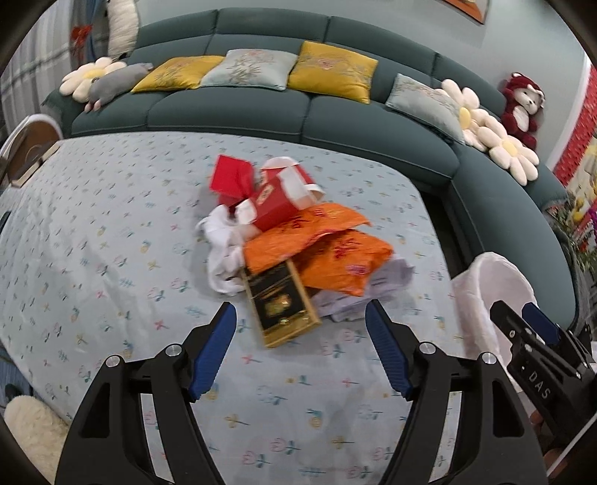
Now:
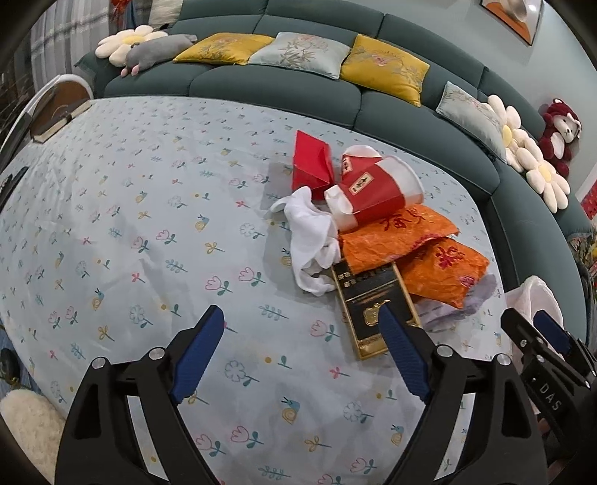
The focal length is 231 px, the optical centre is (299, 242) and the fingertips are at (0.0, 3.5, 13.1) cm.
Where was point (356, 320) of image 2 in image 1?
[261, 313]
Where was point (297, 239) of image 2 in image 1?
[210, 250]
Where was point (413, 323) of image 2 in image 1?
[305, 313]
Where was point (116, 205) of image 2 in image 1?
[84, 240]
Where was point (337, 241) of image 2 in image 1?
[240, 248]
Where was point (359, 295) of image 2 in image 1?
[261, 292]
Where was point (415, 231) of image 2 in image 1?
[310, 229]
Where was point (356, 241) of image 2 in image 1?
[256, 246]
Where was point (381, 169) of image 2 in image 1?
[275, 179]
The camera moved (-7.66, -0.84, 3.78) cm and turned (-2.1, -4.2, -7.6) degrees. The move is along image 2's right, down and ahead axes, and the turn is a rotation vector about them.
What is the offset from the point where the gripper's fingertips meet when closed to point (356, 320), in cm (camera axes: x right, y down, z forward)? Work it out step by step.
Same point in image 1: (261, 313)
Lens distortion: too large to triangulate
Estimated depth ≈ 17.8 cm
Right of the camera ≈ 4.7 cm
Down from the camera ≈ 6.4 cm
Offset = (right, down, depth) − fingertips = (4.7, 6.4, 17.8) − (0.0, 3.5, 13.1) = (4.7, 2.9, 4.7) cm
Between the fingers? no
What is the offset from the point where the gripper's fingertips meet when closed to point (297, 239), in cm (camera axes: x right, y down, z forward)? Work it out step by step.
Same point in image 1: (210, 250)
Lens distortion: too large to triangulate
Estimated depth ≈ 20.4 cm
Right of the camera = (x − centre x) × depth / focal length = (297 − 299) × 20.4 / 231 = -0.2 cm
Down from the camera = (y − centre y) × depth / focal length = (239 − 242) × 20.4 / 231 = -0.3 cm
Offset = (right, down, depth) − fingertips = (-0.2, -0.3, 20.4) − (0.0, 3.5, 13.1) = (-0.2, -3.8, 7.3) cm
Between the fingers? no
